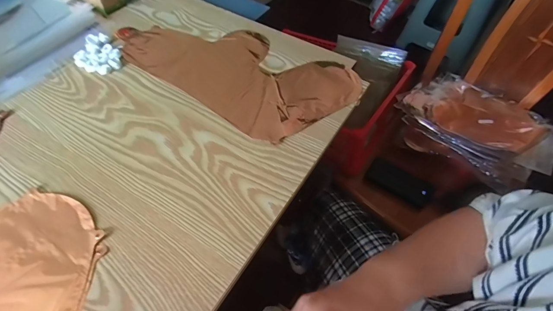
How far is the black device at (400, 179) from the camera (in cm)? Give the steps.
Edges: (370, 165), (431, 200)
Actual size ≈ 17.6 cm
Size in pixels = √((431 - 370)² + (200 - 165)²) = 70 px
Focal length ≈ 310 px
Depth = focal length · actual size / size in pixels = 310 · 17.6 / 70 = 77.9 cm
